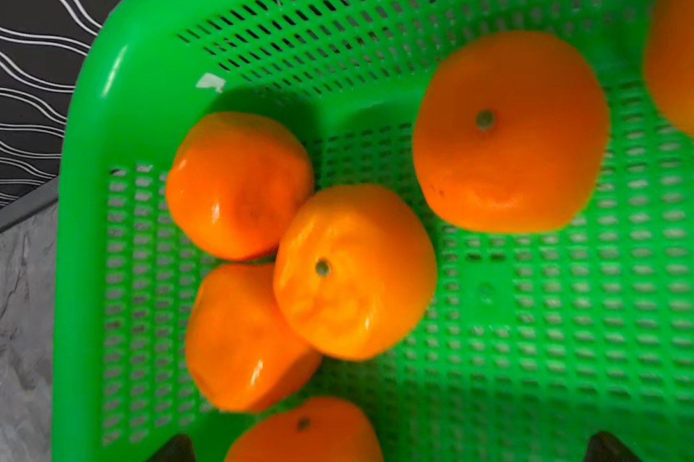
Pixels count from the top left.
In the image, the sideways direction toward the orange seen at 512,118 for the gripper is right.
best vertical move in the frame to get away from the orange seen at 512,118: down
